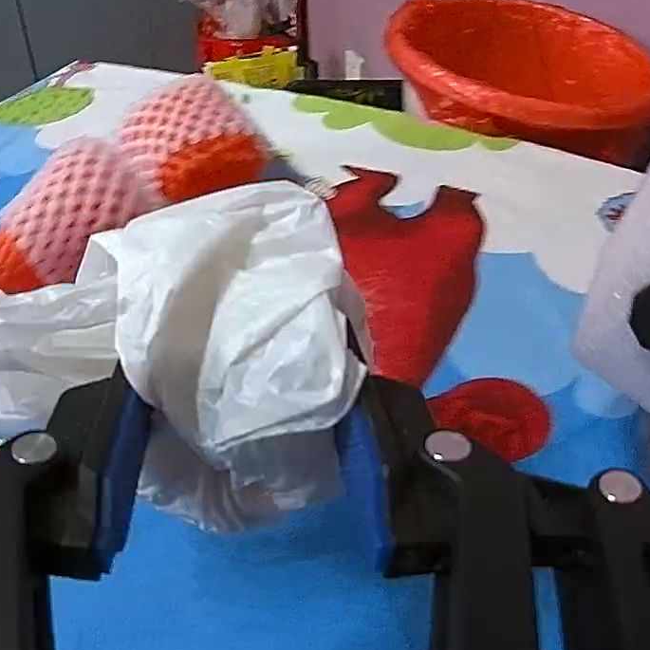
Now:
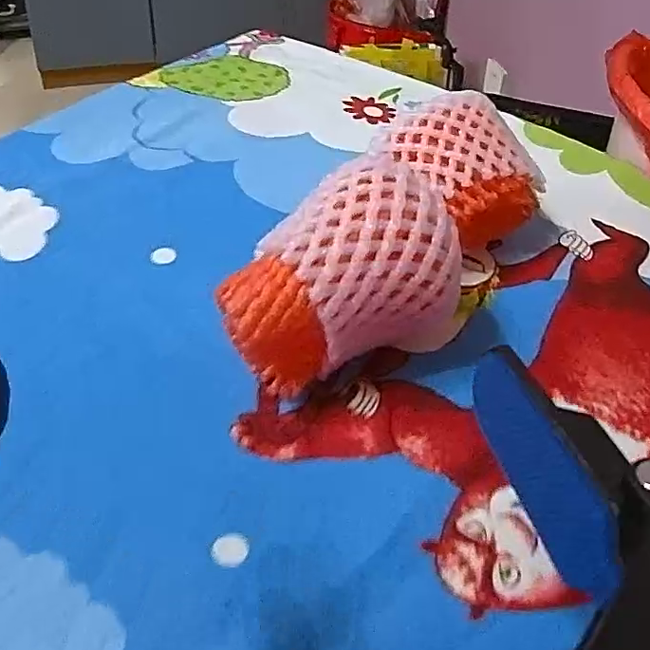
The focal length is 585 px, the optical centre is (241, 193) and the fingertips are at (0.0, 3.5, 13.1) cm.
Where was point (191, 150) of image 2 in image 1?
[1, 169]
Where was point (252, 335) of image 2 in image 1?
out of view
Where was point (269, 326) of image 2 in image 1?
out of view
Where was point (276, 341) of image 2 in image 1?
[3, 284]
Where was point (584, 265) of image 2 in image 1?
[326, 203]
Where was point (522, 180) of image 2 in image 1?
[235, 139]
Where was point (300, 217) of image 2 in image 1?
[18, 193]
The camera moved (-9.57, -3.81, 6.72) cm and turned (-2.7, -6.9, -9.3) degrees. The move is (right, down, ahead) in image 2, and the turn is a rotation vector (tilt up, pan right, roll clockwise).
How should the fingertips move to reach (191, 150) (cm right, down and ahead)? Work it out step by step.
In image 1: (1, 169)
Lens distortion: too large to triangulate
Depth by eye ≈ 38.8 cm
Right of the camera = (x − centre x) × depth / focal length = (191 − 241) × 38.8 / 585 = -3.3 cm
Down from the camera = (y − centre y) × depth / focal length = (150 − 193) × 38.8 / 585 = -2.9 cm
Offset = (right, down, depth) − fingertips = (-3.3, -2.9, 38.8) − (0.0, 3.5, 13.1) = (-3.3, -6.4, 25.7) cm
Between the fingers? no
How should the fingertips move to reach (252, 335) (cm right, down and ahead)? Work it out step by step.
In image 1: out of view, so can't triangulate
Depth by eye ≈ 19.9 cm
Right of the camera = (x − centre x) × depth / focal length = (252 − 241) × 19.9 / 585 = 0.4 cm
Down from the camera = (y − centre y) × depth / focal length = (335 − 193) × 19.9 / 585 = 4.8 cm
Offset = (right, down, depth) − fingertips = (0.4, 4.8, 19.9) − (0.0, 3.5, 13.1) = (0.4, 1.3, 6.8) cm
Between the fingers? no
